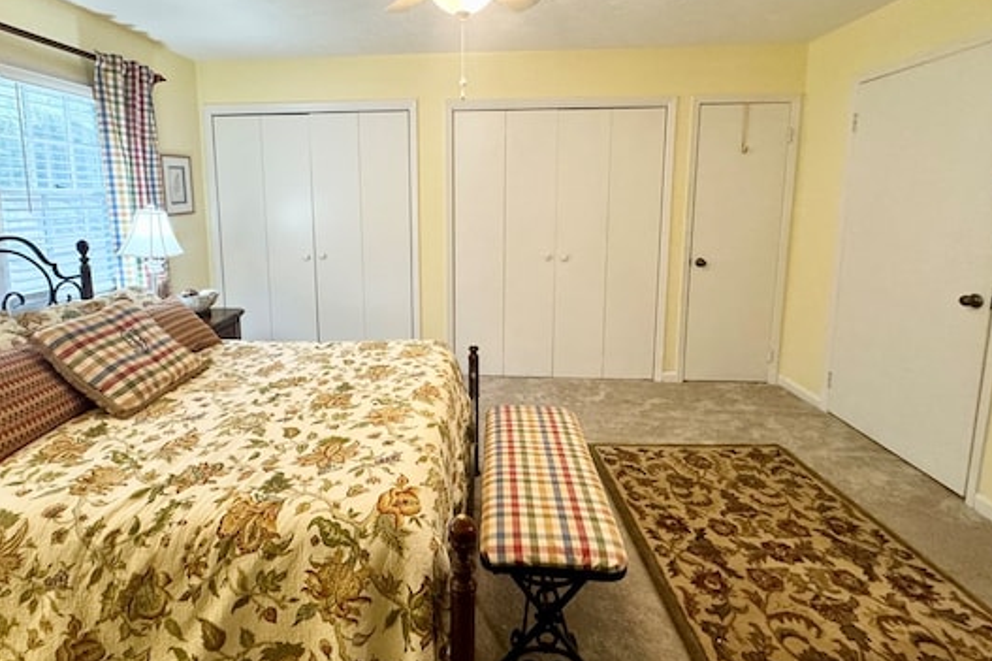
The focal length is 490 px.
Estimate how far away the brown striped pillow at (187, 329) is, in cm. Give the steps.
Edge pixels: (156, 302), (209, 348)
True span ≈ 33.4 cm
Apparent span = √((209 − 156)² + (348 − 302)²) = 70 px
Depth = focal length × true span ÷ apparent span = 490 × 33.4 ÷ 70 = 233.8 cm
